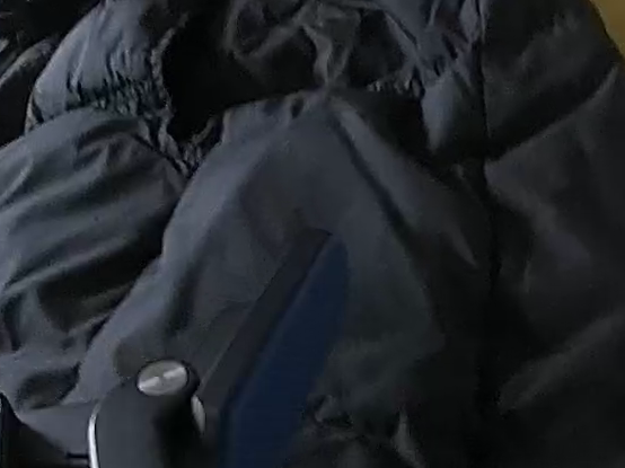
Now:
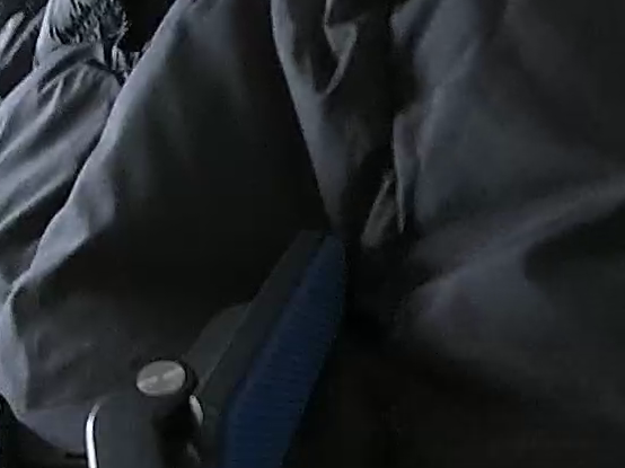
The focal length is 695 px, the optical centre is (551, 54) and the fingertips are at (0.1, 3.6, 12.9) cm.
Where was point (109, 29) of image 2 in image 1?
[149, 108]
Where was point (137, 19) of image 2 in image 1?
[183, 109]
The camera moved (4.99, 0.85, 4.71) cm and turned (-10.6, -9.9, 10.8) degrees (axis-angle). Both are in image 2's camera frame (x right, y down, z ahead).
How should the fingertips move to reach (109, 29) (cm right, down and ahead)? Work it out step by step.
Same point in image 1: (149, 108)
Lens distortion: too large to triangulate
Estimated depth ≈ 21.9 cm
Right of the camera ≈ -16.3 cm
Down from the camera ≈ -0.9 cm
Offset = (right, down, depth) − fingertips = (-16.3, -0.9, 21.9) − (0.1, 3.6, 12.9) = (-16.4, -4.5, 9.0) cm
Between the fingers? no
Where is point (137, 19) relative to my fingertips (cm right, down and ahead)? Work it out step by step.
Same point in image 1: (183, 109)
Lens distortion: too large to triangulate
Estimated depth ≈ 21.6 cm
Right of the camera ≈ -14.8 cm
Down from the camera ≈ -1.2 cm
Offset = (right, down, depth) − fingertips = (-14.8, -1.2, 21.6) − (0.1, 3.6, 12.9) = (-14.9, -4.8, 8.7) cm
Between the fingers? no
